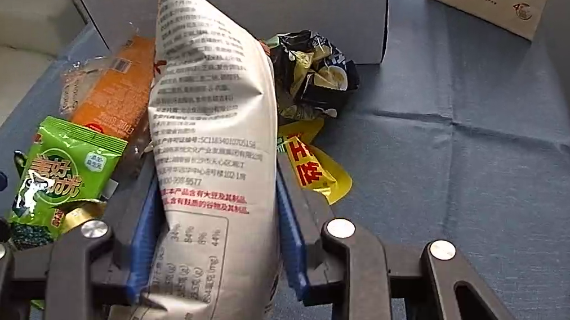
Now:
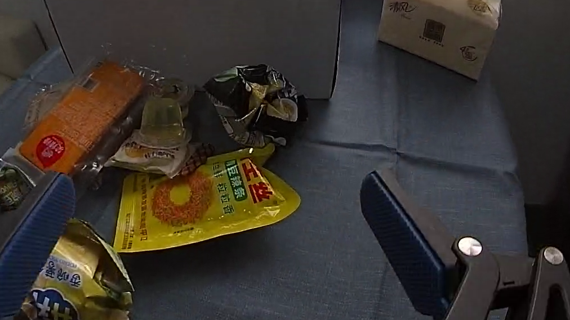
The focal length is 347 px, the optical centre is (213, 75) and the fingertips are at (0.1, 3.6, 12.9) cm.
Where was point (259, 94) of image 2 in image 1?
[304, 63]
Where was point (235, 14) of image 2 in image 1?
out of view
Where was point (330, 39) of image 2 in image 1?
out of view
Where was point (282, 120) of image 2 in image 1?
[331, 90]
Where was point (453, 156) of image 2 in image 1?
[511, 127]
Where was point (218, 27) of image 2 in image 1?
out of view
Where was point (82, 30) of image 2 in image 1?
[114, 6]
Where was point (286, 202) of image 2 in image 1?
[338, 183]
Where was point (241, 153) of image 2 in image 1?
[289, 130]
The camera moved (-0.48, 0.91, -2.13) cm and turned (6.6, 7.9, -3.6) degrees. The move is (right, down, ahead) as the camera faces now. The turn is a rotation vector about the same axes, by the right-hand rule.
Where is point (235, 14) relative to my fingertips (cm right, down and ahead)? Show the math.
Same point in image 1: out of view, so can't triangulate
Depth by eye ~ 28.4 cm
Right of the camera = (x - centre x) * depth / focal length = (235 - 213) * 28.4 / 347 = 1.8 cm
Down from the camera = (y - centre y) * depth / focal length = (14 - 75) * 28.4 / 347 = -5.0 cm
Offset = (right, down, depth) - fingertips = (1.8, -5.0, 28.4) - (0.1, 3.6, 12.9) = (1.7, -8.6, 15.5) cm
Between the fingers? no
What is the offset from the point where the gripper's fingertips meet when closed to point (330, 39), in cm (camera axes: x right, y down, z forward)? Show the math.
Same point in image 1: out of view, so can't triangulate
Depth by eye ~ 27.6 cm
Right of the camera ~ 9.7 cm
Down from the camera ~ -3.0 cm
Offset = (right, down, depth) - fingertips = (9.7, -3.0, 27.6) - (0.1, 3.6, 12.9) = (9.6, -6.6, 14.7) cm
Between the fingers? no
